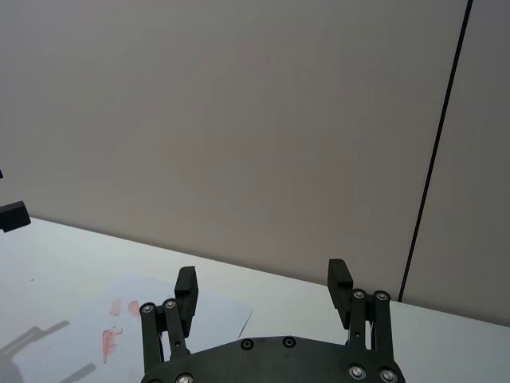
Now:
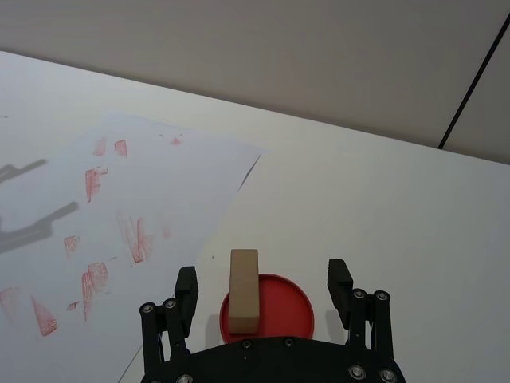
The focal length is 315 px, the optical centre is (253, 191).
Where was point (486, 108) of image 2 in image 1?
[425, 270]
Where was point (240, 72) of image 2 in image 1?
[234, 240]
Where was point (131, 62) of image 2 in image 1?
[146, 230]
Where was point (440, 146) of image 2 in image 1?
[399, 299]
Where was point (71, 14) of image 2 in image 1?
[103, 196]
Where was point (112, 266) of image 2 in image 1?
out of view
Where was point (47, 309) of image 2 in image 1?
out of view
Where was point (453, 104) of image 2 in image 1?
[400, 267]
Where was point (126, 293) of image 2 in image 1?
out of view
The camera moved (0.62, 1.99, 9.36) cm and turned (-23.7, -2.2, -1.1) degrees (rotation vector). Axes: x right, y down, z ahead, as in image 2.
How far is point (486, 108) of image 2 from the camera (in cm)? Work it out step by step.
Match in image 1: (425, 270)
Lens distortion: small
With the camera's turn undone = (425, 270) rotated by (23.7, 2.2, 1.1) degrees = (437, 141)
Shift in x = 437 - 486 = -49 px
Pixels from centre = 437 - 253 = 184 px
Depth = (focal length * move right - pixels from centre * move ahead) / shift = (315 * 0.62 - 184 * 9.36) / (-49) = (195.3 - 1722.24) / (-49) = -1526.94 / (-49) = 31.2 cm
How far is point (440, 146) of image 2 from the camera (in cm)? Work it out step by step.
Match in image 1: (399, 299)
Lens distortion: small
With the camera's turn undone = (399, 299) rotated by (23.7, 2.2, 1.1) degrees = (405, 168)
Shift in x = 405 - 440 = -35 px
Pixels from centre = 405 - 253 = 152 px
Depth = (focal length * move right - pixels from centre * move ahead) / shift = (315 * 0.62 - 152 * 9.36) / (-35) = (195.3 - 1422.72) / (-35) = -1227.42 / (-35) = 35.1 cm
